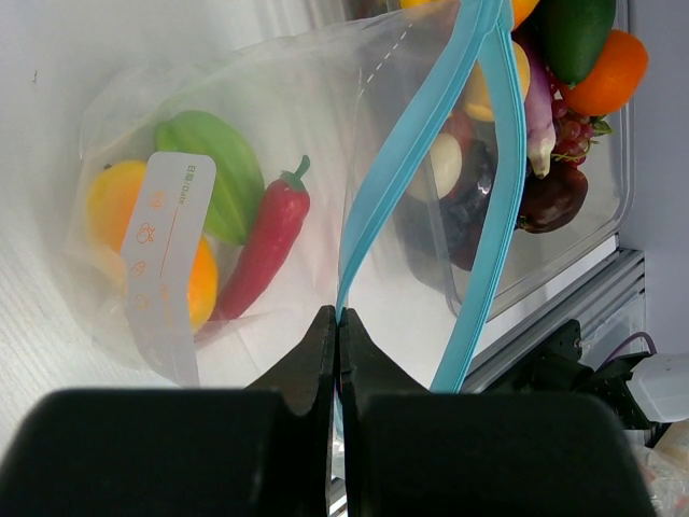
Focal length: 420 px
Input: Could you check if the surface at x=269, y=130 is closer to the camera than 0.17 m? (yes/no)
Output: no
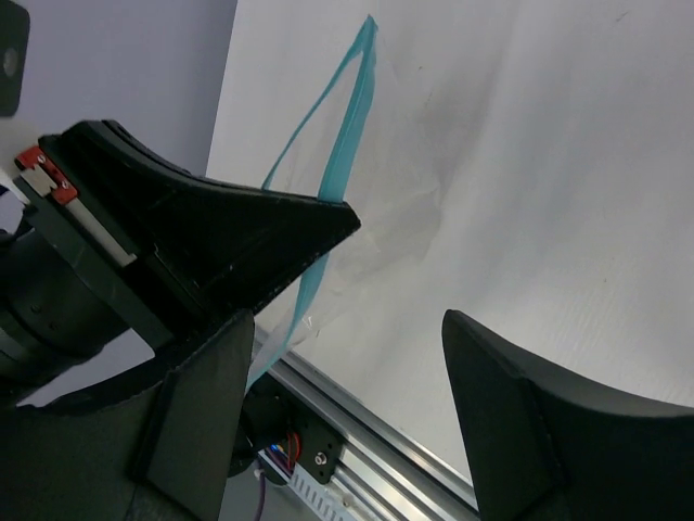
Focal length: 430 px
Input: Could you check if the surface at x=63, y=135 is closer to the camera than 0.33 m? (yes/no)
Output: yes
